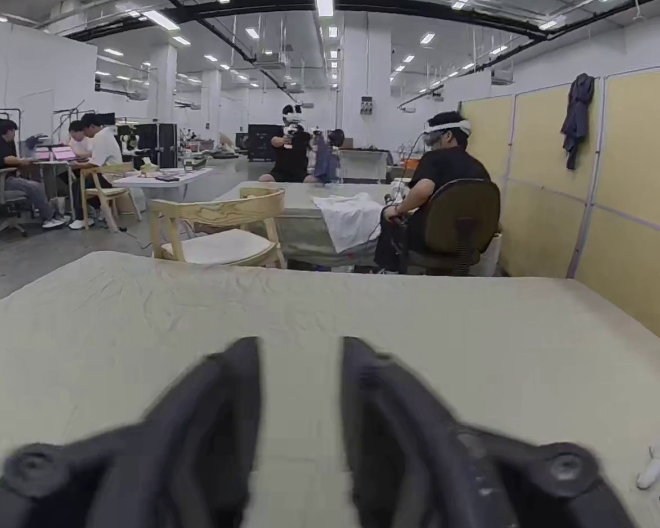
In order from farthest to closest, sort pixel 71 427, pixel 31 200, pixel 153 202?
pixel 31 200 → pixel 153 202 → pixel 71 427

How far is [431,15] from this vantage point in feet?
15.577

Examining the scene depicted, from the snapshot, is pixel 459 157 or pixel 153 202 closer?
pixel 153 202

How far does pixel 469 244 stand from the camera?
1.482m

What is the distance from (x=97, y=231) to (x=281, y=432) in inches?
129.47

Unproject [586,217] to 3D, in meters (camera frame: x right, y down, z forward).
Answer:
(1.361, -0.173, 1.336)

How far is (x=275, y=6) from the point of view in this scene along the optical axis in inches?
185.20

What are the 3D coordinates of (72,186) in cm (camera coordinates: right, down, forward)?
(-280.0, -72.2, 265.2)

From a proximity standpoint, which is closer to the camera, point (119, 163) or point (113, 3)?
point (119, 163)

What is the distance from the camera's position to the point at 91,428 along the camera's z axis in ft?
1.341

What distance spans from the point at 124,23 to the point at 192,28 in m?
2.008

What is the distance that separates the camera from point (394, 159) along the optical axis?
684.7 centimetres

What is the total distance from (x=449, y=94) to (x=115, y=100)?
7905mm

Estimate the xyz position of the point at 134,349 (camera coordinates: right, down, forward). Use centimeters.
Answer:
(-43.5, 21.4, 63.0)

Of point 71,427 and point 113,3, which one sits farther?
point 113,3

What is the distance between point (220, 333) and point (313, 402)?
0.992 ft

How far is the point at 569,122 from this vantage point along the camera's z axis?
4.317 feet

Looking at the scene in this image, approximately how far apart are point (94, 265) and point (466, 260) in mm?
1642

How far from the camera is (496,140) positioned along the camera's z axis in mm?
2320

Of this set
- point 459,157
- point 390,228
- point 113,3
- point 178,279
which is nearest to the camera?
point 178,279

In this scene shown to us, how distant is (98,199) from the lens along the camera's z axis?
2856mm

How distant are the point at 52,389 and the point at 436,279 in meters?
1.134

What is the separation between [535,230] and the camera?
182.9cm
